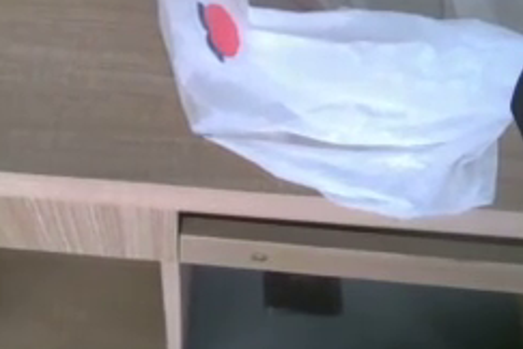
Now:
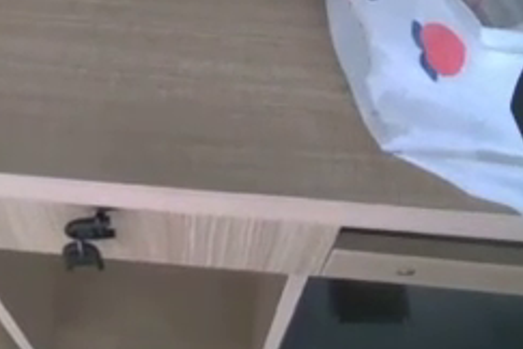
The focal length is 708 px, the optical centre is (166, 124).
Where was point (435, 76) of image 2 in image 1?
[222, 57]
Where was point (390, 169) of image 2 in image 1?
[205, 151]
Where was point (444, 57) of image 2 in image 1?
[224, 37]
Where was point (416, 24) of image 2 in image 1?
[200, 5]
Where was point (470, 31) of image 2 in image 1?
[239, 10]
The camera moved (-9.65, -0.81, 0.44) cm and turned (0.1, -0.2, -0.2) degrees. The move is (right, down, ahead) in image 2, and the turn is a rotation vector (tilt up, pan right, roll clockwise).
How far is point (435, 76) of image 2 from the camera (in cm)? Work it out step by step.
In image 1: (222, 57)
Lens distortion: small
Without the rotation = (222, 57) rotated by (-0.1, 0.2, 0.2) degrees = (225, 58)
Parallax in x = 225 - 435 = -210 px
Pixels from centre = 225 - 166 = 59 px
Depth = (focal length * move right - pixels from centre * move ahead) / parallax = (708 * (-9.65) - 59 * 0.44) / (-210) = (-6832.2 - 25.96) / (-210) = -6858.16 / (-210) = 32.7 cm
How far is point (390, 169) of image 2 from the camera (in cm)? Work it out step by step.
In image 1: (205, 151)
Lens distortion: small
Without the rotation = (205, 151) rotated by (-0.1, 0.2, 0.2) degrees = (207, 152)
Parallax in x = 207 - 390 = -183 px
Pixels from centre = 207 - 166 = 41 px
Depth = (focal length * move right - pixels from centre * move ahead) / parallax = (708 * (-9.65) - 41 * 0.44) / (-183) = (-6832.2 - 18.04) / (-183) = -6850.24 / (-183) = 37.4 cm
